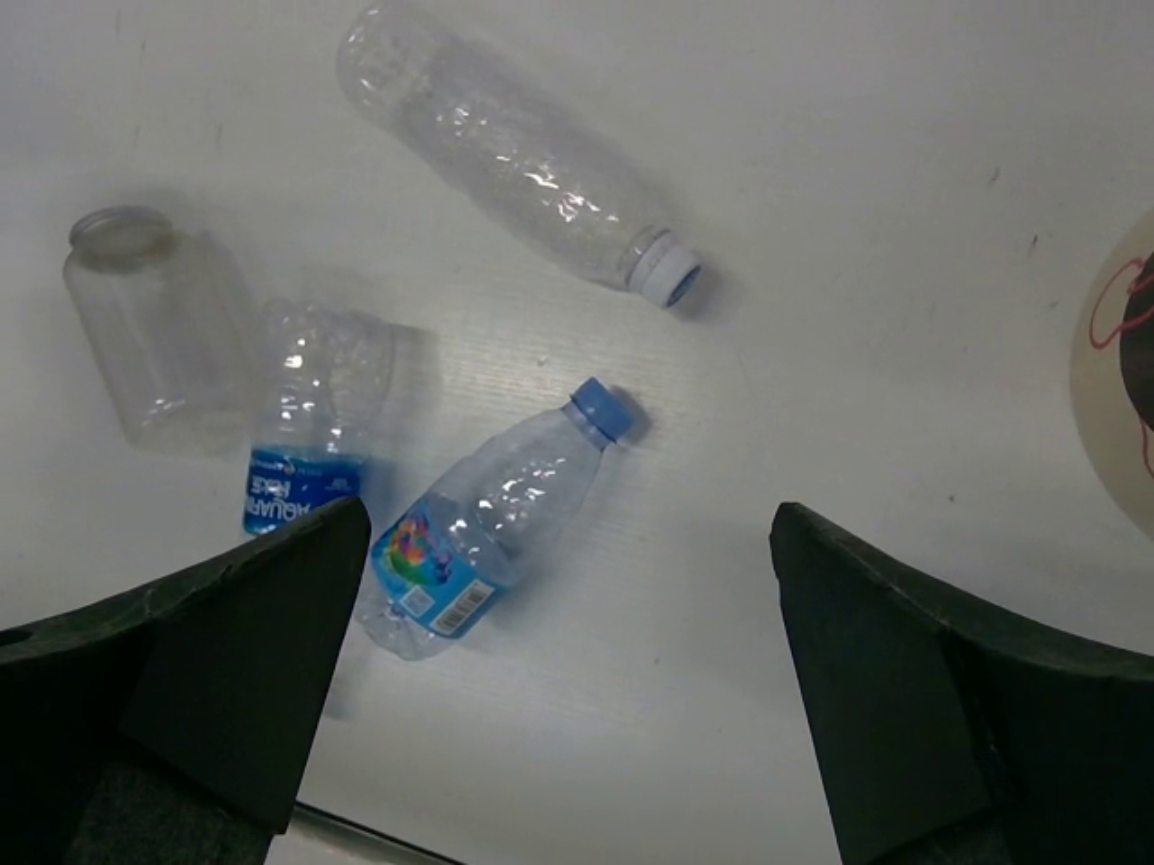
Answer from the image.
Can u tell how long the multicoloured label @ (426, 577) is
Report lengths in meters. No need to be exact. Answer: 0.06 metres
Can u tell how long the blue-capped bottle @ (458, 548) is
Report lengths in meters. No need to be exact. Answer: 0.16 metres
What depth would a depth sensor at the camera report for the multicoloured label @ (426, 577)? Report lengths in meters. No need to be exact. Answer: 0.32 metres
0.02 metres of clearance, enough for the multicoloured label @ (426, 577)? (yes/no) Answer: No
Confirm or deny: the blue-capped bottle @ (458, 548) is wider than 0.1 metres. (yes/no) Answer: No
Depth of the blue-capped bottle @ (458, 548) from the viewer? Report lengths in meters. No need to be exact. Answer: 0.32 metres
